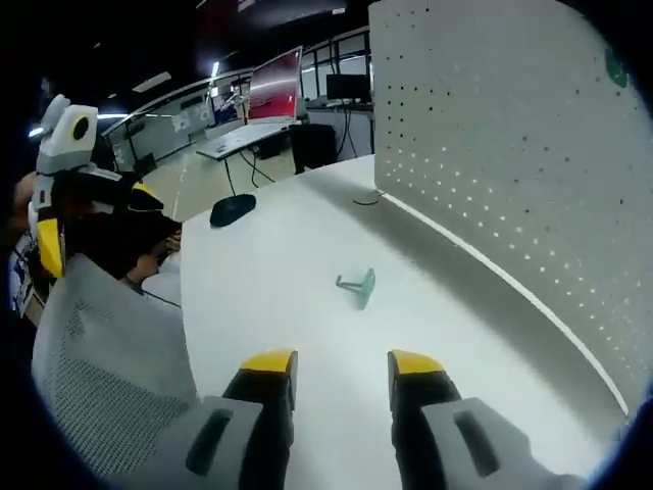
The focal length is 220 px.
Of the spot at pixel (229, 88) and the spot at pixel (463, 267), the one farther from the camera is the spot at pixel (229, 88).
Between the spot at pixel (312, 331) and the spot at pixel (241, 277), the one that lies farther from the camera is the spot at pixel (241, 277).
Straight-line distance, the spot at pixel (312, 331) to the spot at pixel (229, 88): 6.44 metres.
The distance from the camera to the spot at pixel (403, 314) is 0.21 metres.
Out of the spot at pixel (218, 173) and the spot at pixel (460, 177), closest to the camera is the spot at pixel (460, 177).
